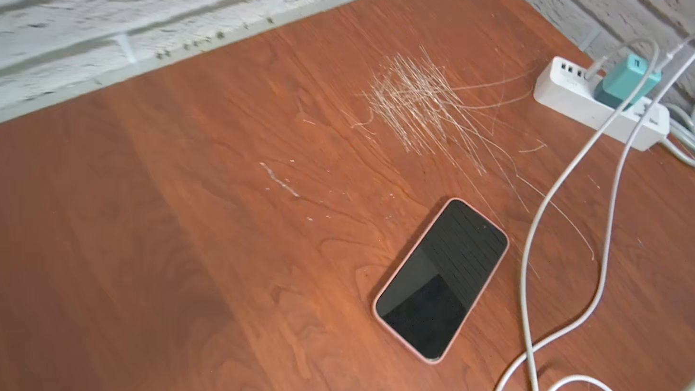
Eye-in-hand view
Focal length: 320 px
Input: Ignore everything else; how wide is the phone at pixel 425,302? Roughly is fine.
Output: About 7 cm.
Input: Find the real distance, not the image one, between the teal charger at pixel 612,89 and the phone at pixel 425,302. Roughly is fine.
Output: About 32 cm.
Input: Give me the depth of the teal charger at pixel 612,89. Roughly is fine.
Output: About 36 cm.
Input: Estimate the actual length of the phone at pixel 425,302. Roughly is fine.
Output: About 15 cm.
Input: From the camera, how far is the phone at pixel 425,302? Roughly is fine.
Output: About 29 cm.
